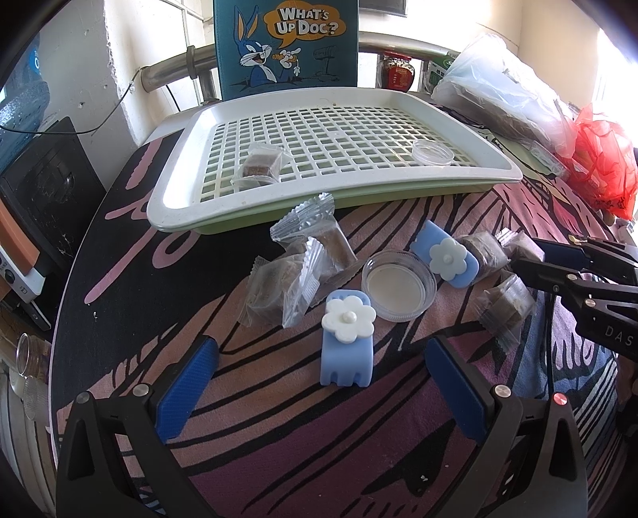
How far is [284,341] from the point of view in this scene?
0.115 metres

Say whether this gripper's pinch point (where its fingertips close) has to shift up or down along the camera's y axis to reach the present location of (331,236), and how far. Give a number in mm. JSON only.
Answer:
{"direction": "up", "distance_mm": 50}

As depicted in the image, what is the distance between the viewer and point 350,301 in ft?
0.339

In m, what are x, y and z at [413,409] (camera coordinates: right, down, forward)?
(0.043, 0.066, 0.093)

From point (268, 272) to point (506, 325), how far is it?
128 mm

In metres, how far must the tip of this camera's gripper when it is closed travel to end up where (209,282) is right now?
0.070

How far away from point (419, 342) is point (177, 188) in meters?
0.185

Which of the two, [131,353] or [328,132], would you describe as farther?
[328,132]

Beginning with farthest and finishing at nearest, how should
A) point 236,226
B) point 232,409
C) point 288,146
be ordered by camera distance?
point 288,146, point 236,226, point 232,409

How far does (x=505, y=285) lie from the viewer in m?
0.109

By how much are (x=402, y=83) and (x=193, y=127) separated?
0.471 metres

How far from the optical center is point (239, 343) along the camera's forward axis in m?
0.114

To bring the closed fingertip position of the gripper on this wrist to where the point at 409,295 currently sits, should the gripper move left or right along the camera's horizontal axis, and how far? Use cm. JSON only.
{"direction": "right", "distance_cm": 4.8}

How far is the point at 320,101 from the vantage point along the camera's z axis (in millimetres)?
288

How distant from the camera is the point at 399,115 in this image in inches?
11.18

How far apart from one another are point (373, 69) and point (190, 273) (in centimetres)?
66.0

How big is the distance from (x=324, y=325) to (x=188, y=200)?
142 millimetres

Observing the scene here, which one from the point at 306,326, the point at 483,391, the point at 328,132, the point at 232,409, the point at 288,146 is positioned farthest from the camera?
the point at 328,132

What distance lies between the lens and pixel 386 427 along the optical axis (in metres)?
0.089

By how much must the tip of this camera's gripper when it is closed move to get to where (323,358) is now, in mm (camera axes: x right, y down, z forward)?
(1, 0, -40)

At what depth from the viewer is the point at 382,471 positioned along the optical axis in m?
0.077

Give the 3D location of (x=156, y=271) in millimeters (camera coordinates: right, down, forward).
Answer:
(-111, 3, 139)

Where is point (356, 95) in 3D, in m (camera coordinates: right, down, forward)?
(0.053, -0.251, 0.291)

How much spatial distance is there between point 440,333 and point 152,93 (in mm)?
650

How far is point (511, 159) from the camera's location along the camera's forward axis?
25.5 centimetres

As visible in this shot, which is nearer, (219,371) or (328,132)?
(219,371)

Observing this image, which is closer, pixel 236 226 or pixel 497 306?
pixel 497 306
